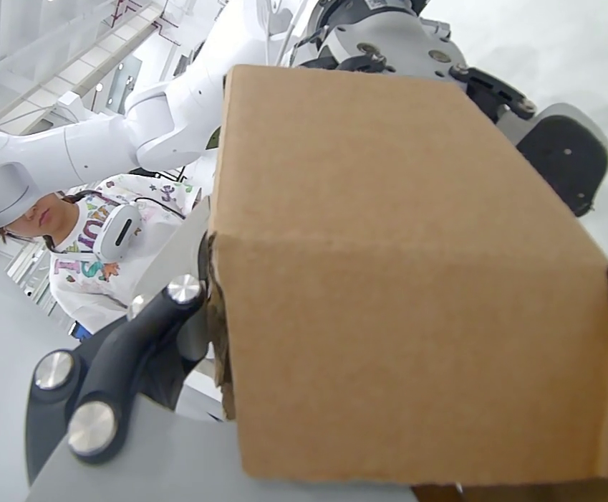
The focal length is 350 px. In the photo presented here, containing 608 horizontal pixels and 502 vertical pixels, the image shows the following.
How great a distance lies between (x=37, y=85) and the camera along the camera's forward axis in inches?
173.65

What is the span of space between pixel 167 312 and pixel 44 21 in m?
6.68

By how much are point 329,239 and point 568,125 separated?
144mm

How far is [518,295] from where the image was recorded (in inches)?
2.68

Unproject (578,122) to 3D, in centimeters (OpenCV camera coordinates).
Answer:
(11.4, -5.2, 14.6)

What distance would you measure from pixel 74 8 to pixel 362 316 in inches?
279.65

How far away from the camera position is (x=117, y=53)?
5.03 metres

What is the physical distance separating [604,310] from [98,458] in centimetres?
9.1

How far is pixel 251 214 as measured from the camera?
6.7 cm

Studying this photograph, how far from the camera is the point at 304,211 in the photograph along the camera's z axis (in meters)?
0.07

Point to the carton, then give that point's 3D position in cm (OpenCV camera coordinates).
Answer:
[399, 294], at (1.7, 0.7, 6.6)

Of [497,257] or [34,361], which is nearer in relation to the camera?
[497,257]

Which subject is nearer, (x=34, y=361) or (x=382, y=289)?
(x=382, y=289)

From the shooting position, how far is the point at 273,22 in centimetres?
26.0

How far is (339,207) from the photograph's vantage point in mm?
72

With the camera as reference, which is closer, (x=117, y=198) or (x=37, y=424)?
(x=37, y=424)

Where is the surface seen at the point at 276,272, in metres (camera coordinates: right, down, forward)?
(-0.005, 0.003, 0.063)

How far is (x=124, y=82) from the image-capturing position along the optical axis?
5.18 m
